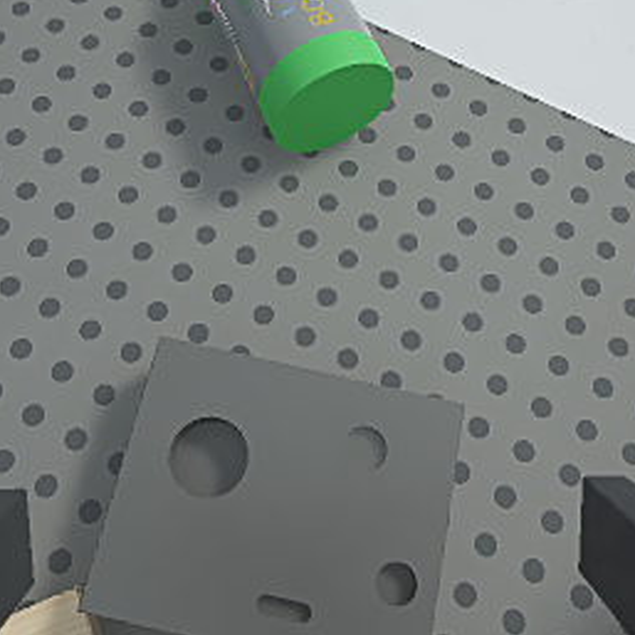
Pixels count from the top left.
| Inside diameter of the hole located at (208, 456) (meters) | 0.026 |
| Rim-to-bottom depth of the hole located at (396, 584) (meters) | 0.006 |
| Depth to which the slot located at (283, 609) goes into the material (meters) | 0.004 |
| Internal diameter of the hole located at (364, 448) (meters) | 0.014 |
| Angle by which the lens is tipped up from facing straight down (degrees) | 17 |
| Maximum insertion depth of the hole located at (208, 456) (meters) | 0.013 |
